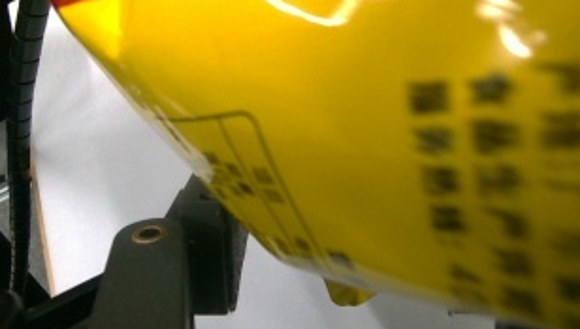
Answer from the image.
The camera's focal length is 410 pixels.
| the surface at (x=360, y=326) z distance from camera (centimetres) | 13.3 |
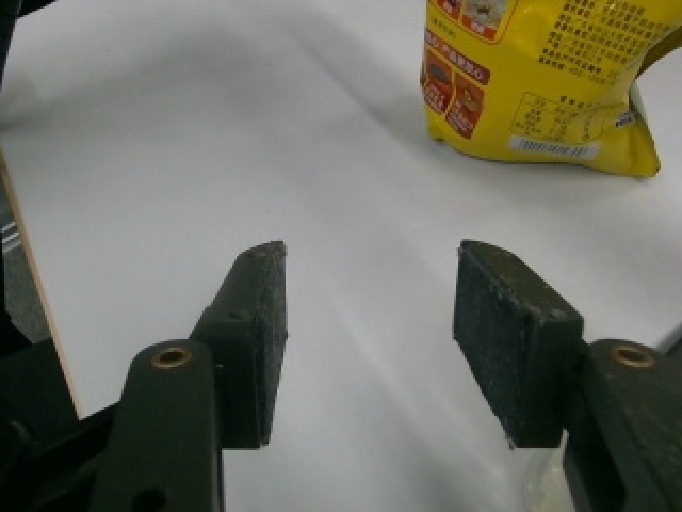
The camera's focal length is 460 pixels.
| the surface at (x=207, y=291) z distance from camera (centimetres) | 20.1 |
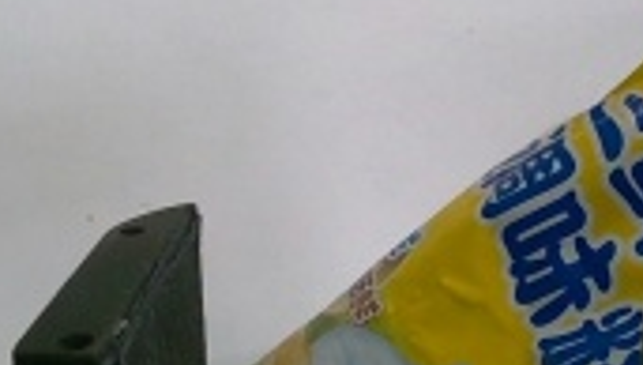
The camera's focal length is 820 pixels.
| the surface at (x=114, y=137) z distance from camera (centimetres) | 25.4 |
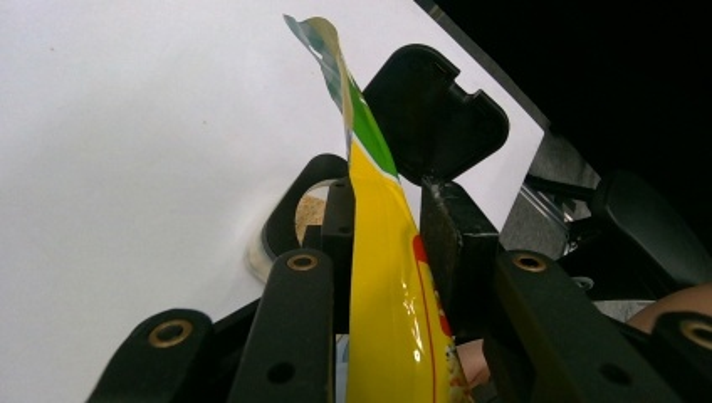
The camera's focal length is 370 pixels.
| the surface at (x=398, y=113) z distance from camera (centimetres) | 19.8 |
